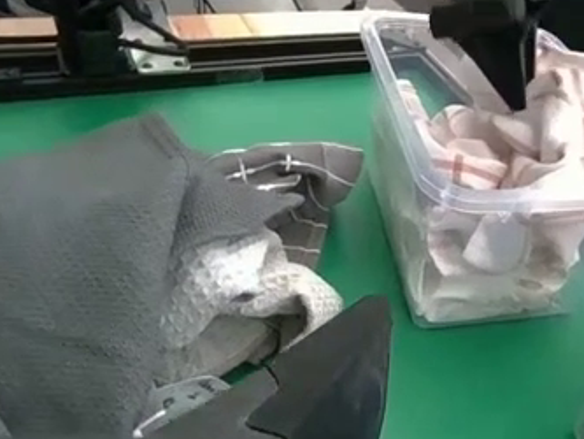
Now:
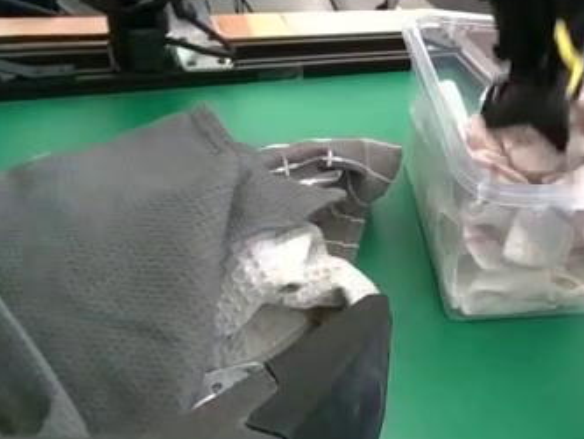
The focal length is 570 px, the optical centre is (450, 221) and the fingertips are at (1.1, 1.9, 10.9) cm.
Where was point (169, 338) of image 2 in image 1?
[111, 355]
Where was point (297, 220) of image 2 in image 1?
[252, 227]
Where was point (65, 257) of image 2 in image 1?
[0, 271]
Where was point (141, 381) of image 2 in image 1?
[81, 401]
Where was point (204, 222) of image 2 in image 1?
[149, 231]
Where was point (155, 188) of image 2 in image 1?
[98, 198]
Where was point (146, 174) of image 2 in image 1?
[89, 183]
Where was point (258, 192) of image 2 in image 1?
[211, 199]
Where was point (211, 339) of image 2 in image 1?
[160, 353]
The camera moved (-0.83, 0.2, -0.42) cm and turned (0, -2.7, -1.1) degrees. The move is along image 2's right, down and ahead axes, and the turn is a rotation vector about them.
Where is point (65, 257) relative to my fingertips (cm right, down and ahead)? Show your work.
Match in image 1: (0, 271)
Lens distortion: small, but the parallax is too slight for a reliable depth
Depth by eye ~ 25.5 cm
Right of the camera ~ -17.5 cm
Down from the camera ~ 1.6 cm
Offset = (right, down, depth) - fingertips = (-17.5, 1.6, 25.5) - (1.1, 1.9, 10.9) = (-18.6, -0.3, 14.6) cm
If I closed now, would that point be between the fingertips? no
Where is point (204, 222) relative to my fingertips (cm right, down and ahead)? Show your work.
Match in image 1: (149, 231)
Lens distortion: small
Corrected for the turn = (149, 231) rotated by (0, 2.7, 1.1) degrees = (182, 225)
Disparity in x = 182 - 204 = -22 px
Pixels from centre = 182 - 450 = -268 px
Depth = (focal length * move right - pixels from centre * move ahead) / disparity = (570 * (-0.83) - (-268) * (-0.42)) / (-22) = (-473.1 - 112.56) / (-22) = -585.66 / (-22) = 26.6 cm
Right of the camera = (x - centre x) * depth / focal length = (204 - 450) * 26.6 / 570 = -11.5 cm
Down from the camera = (y - centre y) * depth / focal length = (222 - 221) * 26.6 / 570 = 0.0 cm
Offset = (right, down, depth) - fingertips = (-11.5, 0.0, 26.6) - (1.1, 1.9, 10.9) = (-12.6, -1.9, 15.7) cm
If I closed now, would that point be between the fingertips? no
